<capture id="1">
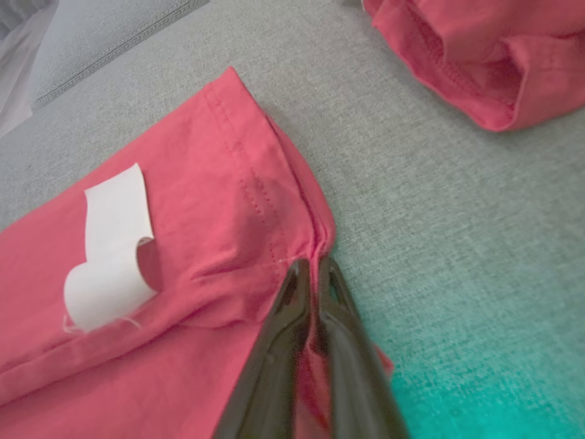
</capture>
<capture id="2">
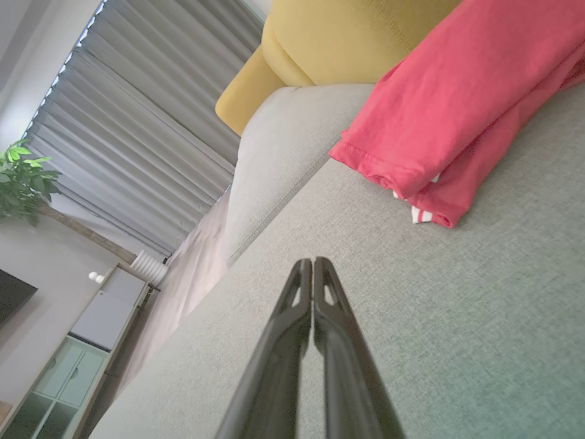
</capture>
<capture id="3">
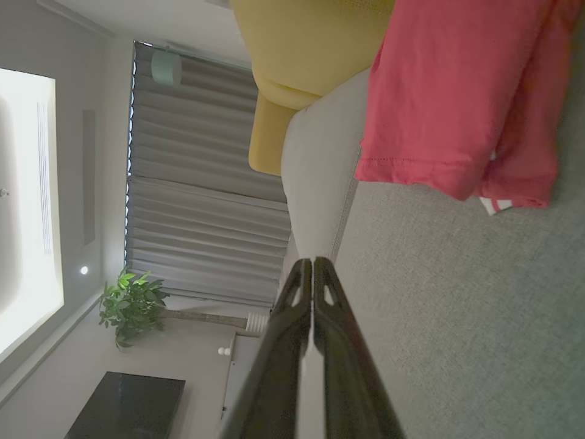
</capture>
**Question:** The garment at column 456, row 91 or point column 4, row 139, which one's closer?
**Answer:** garment at column 456, row 91

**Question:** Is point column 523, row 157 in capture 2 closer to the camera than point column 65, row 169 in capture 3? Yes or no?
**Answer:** yes

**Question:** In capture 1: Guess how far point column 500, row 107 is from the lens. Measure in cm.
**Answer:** 9.8

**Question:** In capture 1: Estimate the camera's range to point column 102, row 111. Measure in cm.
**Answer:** 20.8

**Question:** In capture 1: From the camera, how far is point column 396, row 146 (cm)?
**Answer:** 11.3

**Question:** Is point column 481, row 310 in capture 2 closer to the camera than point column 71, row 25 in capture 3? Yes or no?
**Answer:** yes

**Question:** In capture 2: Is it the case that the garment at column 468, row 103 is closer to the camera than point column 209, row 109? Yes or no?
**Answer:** yes

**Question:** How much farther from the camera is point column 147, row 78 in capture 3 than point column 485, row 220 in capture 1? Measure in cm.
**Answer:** 336.9

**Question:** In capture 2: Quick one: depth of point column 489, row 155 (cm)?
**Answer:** 17.5

